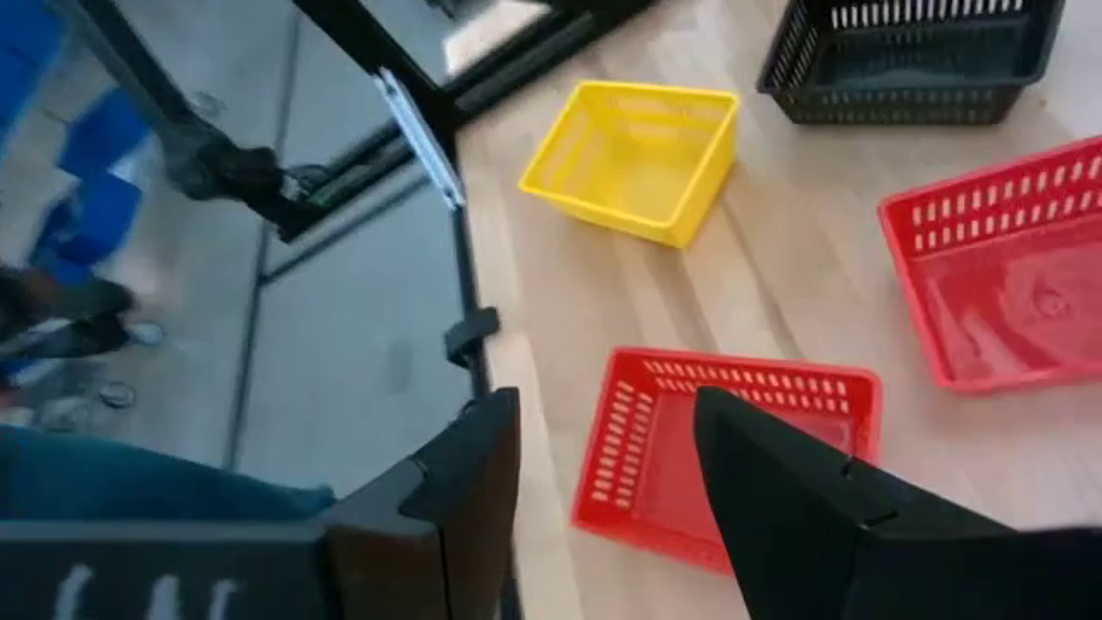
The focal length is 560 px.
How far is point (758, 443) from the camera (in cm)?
8.0
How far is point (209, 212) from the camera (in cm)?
306.2
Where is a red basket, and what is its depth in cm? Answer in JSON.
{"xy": [992, 233], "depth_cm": 31.4}
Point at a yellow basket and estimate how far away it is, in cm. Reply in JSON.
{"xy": [629, 166], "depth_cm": 48.1}
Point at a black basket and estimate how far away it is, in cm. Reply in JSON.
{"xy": [879, 61], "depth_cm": 39.8}
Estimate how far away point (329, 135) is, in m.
2.521
